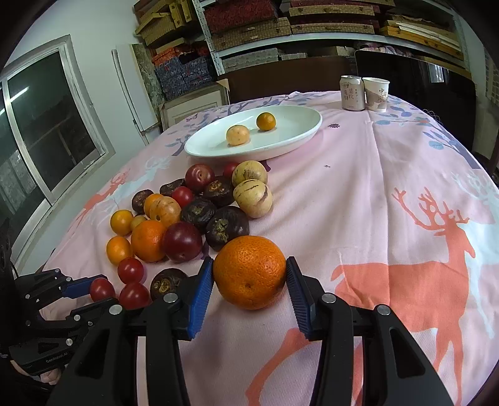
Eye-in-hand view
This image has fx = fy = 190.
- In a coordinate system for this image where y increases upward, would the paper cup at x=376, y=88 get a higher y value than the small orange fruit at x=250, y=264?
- yes
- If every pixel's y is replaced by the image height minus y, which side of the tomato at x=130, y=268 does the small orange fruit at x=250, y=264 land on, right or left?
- right
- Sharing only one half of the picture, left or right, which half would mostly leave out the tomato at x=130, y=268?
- right
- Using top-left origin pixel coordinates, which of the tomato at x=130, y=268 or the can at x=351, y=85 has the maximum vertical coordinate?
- the tomato
